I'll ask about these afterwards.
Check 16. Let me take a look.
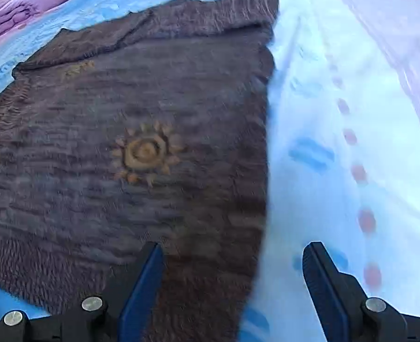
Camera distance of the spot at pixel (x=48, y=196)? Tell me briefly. I'd say 19.7 cm.
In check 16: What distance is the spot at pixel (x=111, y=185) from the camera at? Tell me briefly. Roughly 19.4 cm from the viewpoint.
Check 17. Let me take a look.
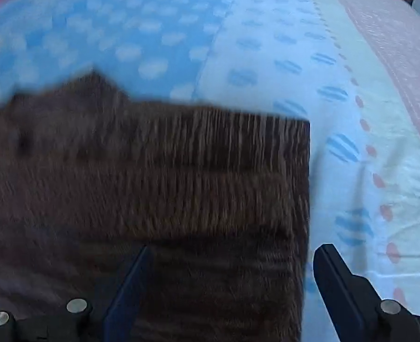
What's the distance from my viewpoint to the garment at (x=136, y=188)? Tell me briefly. About 17.1 cm.
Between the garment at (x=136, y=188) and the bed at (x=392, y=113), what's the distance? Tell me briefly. Looks like 26.7 cm.
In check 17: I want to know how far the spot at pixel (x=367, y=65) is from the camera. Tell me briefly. Roughly 33.0 cm.
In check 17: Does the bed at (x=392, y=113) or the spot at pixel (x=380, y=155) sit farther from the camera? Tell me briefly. The bed at (x=392, y=113) is more distant.
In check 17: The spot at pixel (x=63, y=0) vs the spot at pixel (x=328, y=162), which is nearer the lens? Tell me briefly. The spot at pixel (x=328, y=162) sits closer.
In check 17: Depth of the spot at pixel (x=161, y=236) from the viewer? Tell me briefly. 15.5 cm from the camera.
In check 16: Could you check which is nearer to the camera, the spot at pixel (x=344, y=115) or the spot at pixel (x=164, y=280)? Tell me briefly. That would be the spot at pixel (x=164, y=280).
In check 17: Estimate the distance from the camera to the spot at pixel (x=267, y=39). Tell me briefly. 34.8 cm from the camera.
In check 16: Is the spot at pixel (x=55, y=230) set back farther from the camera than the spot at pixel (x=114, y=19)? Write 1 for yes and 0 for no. 0
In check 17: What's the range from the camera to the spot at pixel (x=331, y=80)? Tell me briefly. Roughly 29.0 cm from the viewpoint.
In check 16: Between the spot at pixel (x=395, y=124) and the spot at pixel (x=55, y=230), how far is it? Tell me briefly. Straight line: 26.4 cm.
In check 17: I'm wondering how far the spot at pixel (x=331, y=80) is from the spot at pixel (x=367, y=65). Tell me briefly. ~9.8 cm
